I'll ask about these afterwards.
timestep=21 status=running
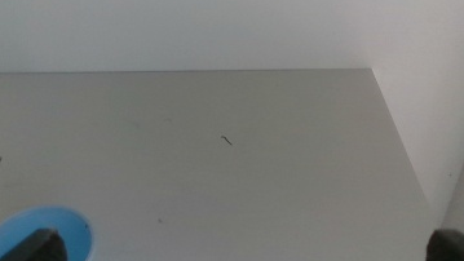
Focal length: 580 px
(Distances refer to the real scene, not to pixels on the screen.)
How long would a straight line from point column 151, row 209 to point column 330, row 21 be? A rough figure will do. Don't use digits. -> Twenty-nine centimetres.
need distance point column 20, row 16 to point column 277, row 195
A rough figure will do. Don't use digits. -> Thirty-three centimetres.
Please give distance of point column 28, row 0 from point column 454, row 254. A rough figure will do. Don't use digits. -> Fifty-seven centimetres.
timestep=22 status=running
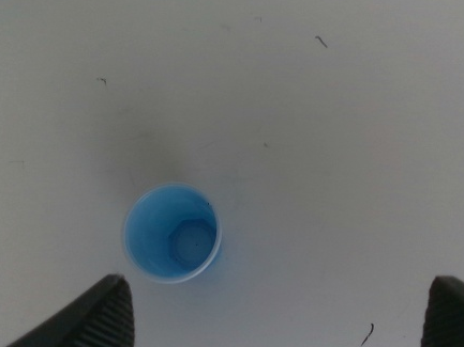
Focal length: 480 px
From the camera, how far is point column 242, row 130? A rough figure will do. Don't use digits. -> Forty-five centimetres.
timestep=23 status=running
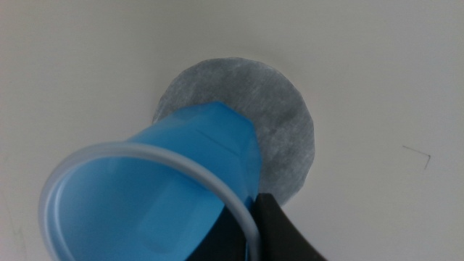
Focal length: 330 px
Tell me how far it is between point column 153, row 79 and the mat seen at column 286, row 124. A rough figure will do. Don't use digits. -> Eight centimetres.
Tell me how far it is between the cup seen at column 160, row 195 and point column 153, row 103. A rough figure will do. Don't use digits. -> Six centimetres.
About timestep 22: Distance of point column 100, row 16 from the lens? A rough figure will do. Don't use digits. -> Fifty centimetres.
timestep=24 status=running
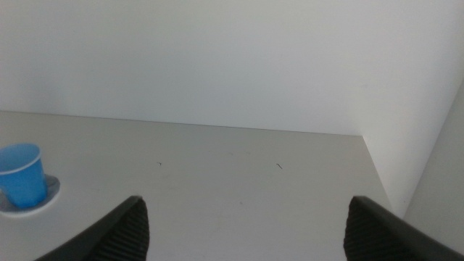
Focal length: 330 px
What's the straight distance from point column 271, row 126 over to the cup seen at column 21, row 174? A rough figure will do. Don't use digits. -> Forty-four centimetres.
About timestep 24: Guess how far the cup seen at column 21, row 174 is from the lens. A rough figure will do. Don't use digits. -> Forty-three centimetres.
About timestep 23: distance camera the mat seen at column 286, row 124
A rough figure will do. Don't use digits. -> Sixteen centimetres.
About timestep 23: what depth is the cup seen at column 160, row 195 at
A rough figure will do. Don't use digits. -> Fifteen centimetres.
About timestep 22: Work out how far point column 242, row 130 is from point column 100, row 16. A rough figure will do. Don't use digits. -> Nineteen centimetres.
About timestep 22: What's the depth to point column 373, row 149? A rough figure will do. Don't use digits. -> Forty-three centimetres.
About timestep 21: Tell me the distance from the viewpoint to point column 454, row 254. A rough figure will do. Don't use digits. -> Eleven centimetres.
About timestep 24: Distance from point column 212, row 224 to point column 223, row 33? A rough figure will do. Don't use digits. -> Thirty-three centimetres.
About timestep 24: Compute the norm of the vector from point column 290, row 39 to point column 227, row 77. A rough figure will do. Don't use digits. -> Fourteen centimetres.
